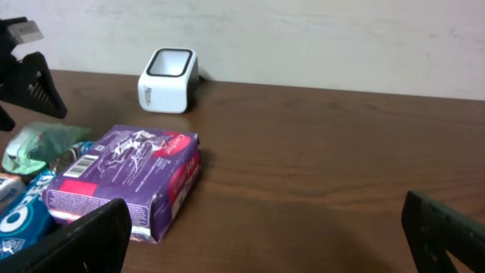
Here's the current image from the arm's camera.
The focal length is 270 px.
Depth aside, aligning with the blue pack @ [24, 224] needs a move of 220 mm left and 119 mm down.
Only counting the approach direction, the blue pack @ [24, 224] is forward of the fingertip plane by 114 mm.
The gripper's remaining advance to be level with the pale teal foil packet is 221 mm.
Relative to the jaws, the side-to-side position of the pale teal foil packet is 273 mm left.
